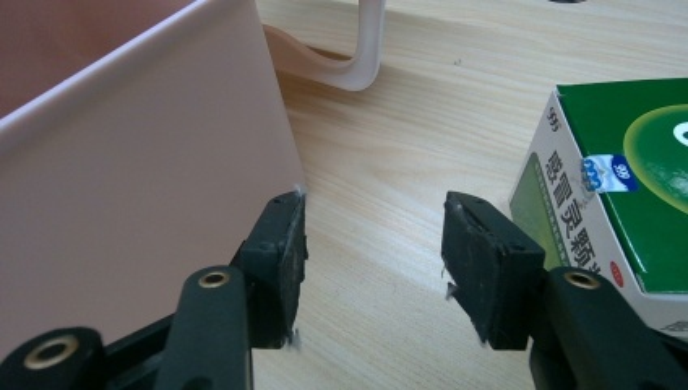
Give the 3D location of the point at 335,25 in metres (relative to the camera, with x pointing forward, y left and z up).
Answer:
(0.338, 0.008, 0.163)

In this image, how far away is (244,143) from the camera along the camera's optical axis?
0.444ft

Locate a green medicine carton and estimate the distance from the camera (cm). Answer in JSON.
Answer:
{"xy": [623, 177], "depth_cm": 11.0}

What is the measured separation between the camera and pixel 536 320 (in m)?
0.07

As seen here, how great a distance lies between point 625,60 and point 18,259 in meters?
0.35

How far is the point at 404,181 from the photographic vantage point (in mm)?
215

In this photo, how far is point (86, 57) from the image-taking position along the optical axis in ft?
0.82

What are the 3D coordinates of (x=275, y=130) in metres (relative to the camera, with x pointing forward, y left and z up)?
(0.159, 0.031, 0.029)

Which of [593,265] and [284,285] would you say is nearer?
[284,285]

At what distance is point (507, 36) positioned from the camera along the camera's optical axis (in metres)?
0.29

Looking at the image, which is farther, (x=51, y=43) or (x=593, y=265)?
(x=51, y=43)

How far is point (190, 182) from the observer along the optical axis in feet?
0.37

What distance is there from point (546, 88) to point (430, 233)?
147 millimetres

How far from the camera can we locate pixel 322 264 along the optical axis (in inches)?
7.43

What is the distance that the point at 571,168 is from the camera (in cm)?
12.5

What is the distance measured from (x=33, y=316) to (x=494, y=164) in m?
0.22

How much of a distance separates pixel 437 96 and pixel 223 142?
0.603 feet

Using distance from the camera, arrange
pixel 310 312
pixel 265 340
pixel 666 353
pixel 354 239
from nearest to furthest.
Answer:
pixel 666 353
pixel 265 340
pixel 310 312
pixel 354 239
